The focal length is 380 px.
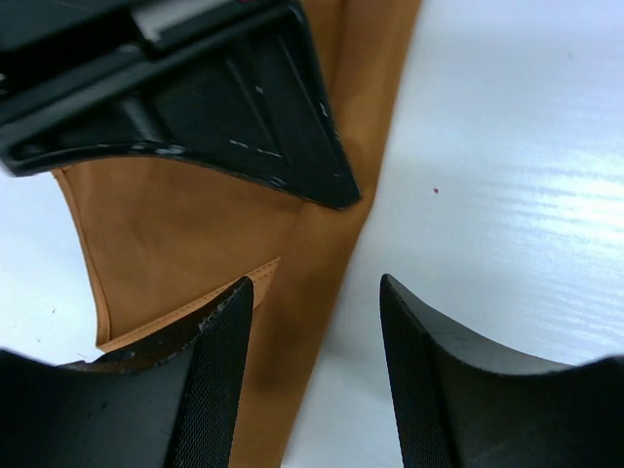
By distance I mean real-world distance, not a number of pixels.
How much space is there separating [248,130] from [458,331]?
0.093 meters

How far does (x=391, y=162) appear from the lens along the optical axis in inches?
7.03

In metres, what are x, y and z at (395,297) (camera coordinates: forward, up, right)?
(0.121, -0.020, 0.025)

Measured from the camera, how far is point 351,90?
0.178 metres

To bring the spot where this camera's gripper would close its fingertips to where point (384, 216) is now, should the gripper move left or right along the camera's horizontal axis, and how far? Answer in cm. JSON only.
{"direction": "right", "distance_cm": 3.3}

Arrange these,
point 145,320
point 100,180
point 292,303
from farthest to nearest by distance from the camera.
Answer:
point 100,180
point 145,320
point 292,303

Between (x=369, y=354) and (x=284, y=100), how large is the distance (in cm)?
11.7

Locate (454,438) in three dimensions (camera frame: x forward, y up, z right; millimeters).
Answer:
(67, -36, 24)

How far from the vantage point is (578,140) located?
146 mm

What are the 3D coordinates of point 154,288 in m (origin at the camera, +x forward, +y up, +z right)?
(0.239, -0.033, -0.102)

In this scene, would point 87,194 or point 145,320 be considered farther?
point 87,194

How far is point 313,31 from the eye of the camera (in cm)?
19.4

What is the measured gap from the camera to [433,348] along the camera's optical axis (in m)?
0.083

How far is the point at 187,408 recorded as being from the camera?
7.9cm

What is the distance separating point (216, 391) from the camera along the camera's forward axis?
100 millimetres

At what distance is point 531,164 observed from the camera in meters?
0.152

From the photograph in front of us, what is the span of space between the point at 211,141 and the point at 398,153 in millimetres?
89

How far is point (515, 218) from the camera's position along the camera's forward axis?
154 mm

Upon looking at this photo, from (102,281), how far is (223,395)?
7.71 inches

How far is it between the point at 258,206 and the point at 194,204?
0.046 m

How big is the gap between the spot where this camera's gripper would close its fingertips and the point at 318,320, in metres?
0.044

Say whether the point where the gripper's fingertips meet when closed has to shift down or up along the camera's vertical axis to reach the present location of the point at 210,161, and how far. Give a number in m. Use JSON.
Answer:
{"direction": "up", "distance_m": 0.044}

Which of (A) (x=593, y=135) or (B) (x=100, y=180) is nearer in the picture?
(A) (x=593, y=135)

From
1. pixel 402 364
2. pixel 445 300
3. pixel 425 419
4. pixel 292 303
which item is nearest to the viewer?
pixel 425 419

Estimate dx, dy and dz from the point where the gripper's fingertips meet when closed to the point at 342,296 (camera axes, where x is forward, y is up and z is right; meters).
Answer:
(0.036, -0.011, 0.014)

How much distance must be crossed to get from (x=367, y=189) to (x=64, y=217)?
24.0 cm
